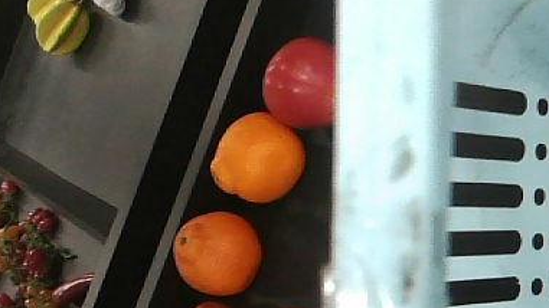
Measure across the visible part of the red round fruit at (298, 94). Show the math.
True span ~ 8.8 cm
Opposite edges: (298, 38), (298, 127)
Apparent span = 127 - 38 = 89 px
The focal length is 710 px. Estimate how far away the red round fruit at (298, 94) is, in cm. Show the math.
Distance from the camera = focal length * true span / apparent span = 710 * 8.8 / 89 = 70.2 cm
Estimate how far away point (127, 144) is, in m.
1.02
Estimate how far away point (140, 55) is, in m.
1.05
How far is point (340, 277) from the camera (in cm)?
7.7
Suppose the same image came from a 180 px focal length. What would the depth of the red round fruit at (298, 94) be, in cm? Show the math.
Distance from the camera = focal length * true span / apparent span = 180 * 8.8 / 89 = 17.8 cm
